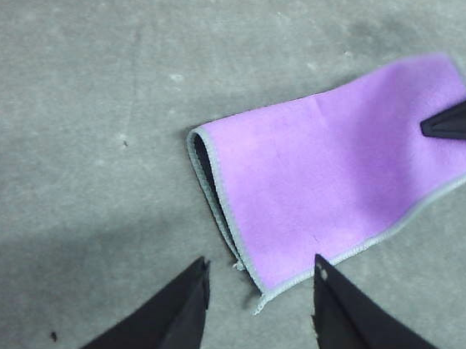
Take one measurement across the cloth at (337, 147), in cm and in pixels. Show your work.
Physical size ≈ 13.4 cm
Endpoints: (314, 94), (380, 241)
Size in pixels = √((380 - 314)² + (241 - 94)²) = 161 px
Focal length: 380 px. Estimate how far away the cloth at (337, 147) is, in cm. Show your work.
Distance = focal length · physical size / size in pixels = 380 · 13.4 / 161 = 31.6 cm
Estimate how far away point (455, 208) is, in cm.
35.5
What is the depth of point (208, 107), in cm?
29.8
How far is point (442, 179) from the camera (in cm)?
30.5
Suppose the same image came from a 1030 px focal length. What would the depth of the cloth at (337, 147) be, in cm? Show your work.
Distance = focal length · physical size / size in pixels = 1030 · 13.4 / 161 = 85.7 cm
